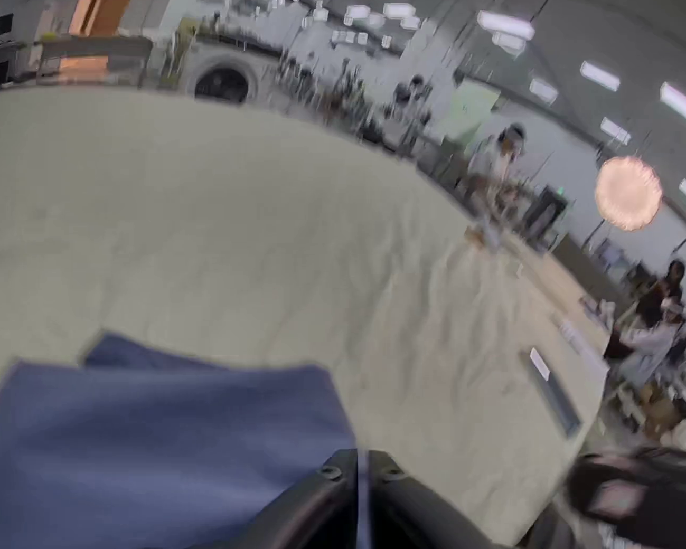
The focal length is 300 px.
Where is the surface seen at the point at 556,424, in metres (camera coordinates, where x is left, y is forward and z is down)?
(-0.292, 0.301, 0.196)

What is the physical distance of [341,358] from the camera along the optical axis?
0.239 meters

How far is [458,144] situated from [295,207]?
5.517 meters

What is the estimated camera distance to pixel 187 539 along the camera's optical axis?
7.6cm

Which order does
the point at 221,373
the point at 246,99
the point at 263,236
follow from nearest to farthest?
the point at 221,373 < the point at 263,236 < the point at 246,99

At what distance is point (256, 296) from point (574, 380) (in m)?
0.573

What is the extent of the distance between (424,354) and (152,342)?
0.814 ft

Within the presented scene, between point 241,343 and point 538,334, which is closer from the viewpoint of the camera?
point 241,343

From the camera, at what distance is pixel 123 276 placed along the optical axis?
198 mm

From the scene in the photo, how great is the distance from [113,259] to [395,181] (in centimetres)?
77.3

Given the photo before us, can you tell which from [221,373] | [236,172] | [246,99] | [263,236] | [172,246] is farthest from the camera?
[246,99]

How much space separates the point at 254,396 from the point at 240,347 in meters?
0.044

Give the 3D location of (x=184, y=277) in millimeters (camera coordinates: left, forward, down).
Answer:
(131, 227, -1)

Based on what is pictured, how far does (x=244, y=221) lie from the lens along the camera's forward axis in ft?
1.077

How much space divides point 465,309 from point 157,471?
1.368ft

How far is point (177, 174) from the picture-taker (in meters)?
0.345

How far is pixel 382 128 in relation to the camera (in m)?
4.863

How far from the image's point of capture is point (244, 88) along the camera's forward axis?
1751 millimetres

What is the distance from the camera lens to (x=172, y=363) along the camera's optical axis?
168mm

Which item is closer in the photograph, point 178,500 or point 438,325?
point 178,500

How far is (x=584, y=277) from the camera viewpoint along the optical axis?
8.884ft

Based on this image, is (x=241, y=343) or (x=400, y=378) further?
(x=400, y=378)

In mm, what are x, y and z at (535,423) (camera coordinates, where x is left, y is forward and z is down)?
(-238, 285, 177)
